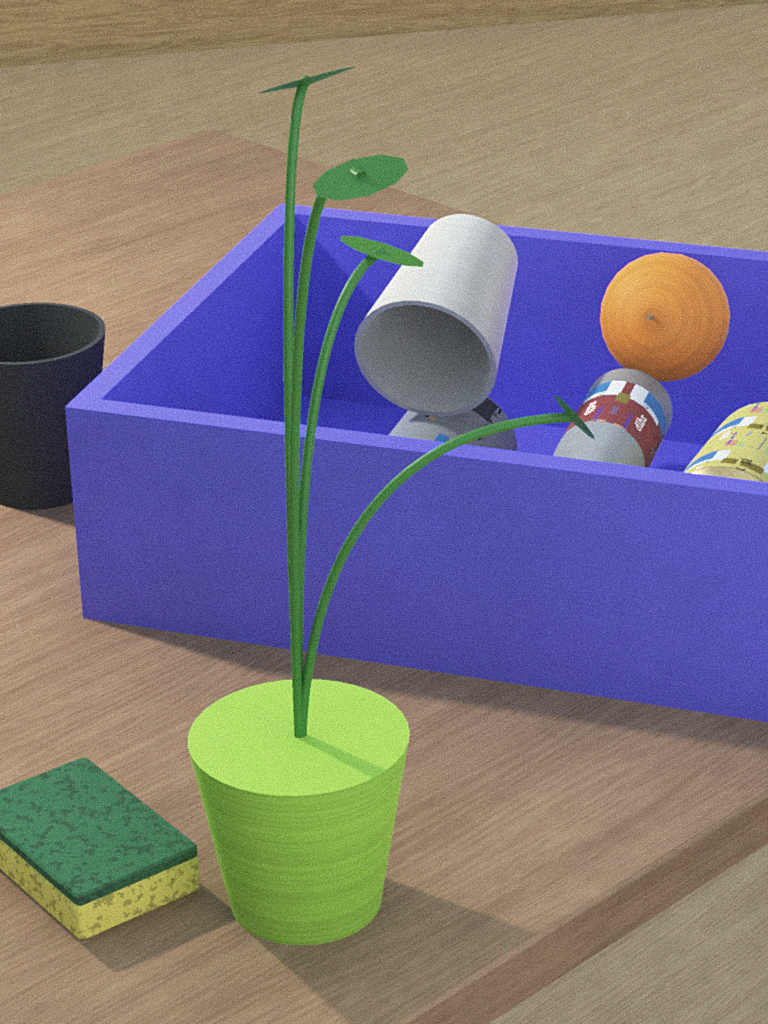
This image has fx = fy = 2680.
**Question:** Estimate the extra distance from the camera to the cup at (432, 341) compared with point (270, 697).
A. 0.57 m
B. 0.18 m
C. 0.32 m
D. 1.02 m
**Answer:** C

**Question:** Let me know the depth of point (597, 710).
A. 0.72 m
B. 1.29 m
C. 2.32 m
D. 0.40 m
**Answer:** B

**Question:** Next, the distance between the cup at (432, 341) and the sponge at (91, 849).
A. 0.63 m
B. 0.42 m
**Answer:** B

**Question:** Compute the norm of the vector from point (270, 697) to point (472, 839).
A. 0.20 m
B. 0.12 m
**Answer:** B

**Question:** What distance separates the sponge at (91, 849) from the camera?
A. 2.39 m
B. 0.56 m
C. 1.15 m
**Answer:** C

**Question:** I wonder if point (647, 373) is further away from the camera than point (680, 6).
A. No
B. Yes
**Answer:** A

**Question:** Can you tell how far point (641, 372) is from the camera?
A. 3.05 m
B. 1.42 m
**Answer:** B

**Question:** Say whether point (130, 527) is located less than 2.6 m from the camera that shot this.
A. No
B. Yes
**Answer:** B

